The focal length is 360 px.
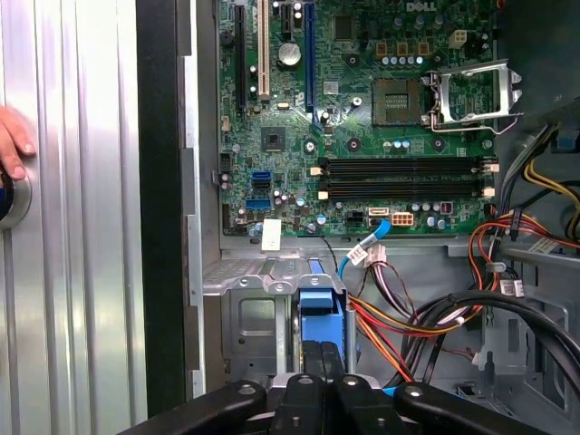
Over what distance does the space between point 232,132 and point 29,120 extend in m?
0.203

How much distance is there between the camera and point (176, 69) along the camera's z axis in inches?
6.55

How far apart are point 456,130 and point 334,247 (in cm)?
14.9

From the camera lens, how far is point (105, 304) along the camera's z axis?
0.349m

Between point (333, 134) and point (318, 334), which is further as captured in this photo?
point (333, 134)

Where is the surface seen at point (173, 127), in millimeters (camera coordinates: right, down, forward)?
(-54, -44, 167)

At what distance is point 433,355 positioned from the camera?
32.9 centimetres

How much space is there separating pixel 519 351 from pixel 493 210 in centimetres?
11.5

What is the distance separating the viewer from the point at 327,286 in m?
0.181

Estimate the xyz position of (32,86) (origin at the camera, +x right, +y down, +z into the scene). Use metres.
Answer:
(-0.250, -0.132, 0.343)

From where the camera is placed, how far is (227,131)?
0.320 metres

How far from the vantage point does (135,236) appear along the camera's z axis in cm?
34.6

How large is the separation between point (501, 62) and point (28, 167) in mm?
439

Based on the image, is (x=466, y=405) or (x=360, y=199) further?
(x=360, y=199)

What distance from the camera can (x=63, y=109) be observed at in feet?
1.127

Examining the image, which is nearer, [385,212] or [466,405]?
[466,405]

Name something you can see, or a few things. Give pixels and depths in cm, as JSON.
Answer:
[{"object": "blue bracket", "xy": [322, 309], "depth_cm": 18.5}]

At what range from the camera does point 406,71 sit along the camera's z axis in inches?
12.42
